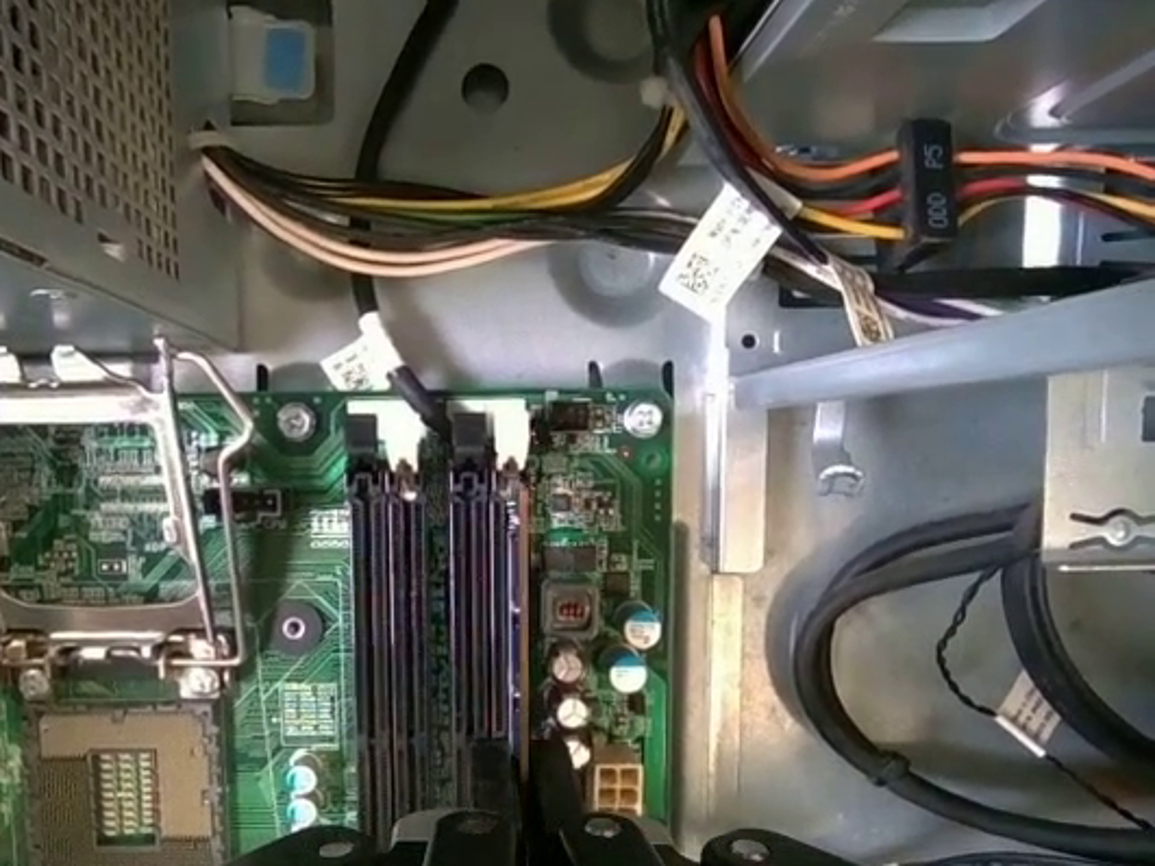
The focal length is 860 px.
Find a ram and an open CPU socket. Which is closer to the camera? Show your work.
Ram: pixel (520, 610), depth ≈ 16.4 cm
Open CPU socket: pixel (122, 810), depth ≈ 18.6 cm
Depths: 16.4 < 18.6
Closer: ram
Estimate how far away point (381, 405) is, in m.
0.170
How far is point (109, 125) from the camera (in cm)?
11.7
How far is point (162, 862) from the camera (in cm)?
18.7
